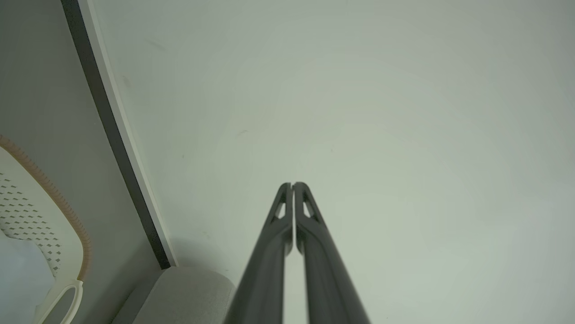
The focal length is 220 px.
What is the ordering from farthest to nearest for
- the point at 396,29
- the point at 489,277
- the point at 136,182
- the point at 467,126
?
the point at 489,277
the point at 136,182
the point at 467,126
the point at 396,29

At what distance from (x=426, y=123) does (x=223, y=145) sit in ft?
1.77

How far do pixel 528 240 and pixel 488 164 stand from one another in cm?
39.9

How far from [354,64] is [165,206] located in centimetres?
68.9

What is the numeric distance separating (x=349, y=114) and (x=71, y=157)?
67.2 cm

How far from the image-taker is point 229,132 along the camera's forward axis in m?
0.58

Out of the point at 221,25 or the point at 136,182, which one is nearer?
the point at 221,25

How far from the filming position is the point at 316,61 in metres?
0.49

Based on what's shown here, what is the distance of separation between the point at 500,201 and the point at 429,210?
0.21 m

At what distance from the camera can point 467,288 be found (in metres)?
0.85

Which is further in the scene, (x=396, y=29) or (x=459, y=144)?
(x=459, y=144)

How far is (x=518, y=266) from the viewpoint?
78.4 centimetres

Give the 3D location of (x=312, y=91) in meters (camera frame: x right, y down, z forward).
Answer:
(0.060, -0.195, 0.527)

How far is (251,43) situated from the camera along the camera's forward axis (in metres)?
0.48

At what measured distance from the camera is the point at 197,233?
2.489ft

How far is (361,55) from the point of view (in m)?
0.49

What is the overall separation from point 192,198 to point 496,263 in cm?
111.3

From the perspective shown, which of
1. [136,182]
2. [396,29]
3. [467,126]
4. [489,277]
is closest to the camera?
[396,29]

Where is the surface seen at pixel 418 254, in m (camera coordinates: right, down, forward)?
(0.471, 0.296, 0.777)

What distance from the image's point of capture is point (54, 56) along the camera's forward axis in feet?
1.43

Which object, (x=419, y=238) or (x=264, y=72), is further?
(x=419, y=238)

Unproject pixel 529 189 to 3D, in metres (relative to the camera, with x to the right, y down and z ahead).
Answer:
(0.730, 0.052, 0.621)

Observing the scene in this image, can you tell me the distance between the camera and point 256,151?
60.5cm
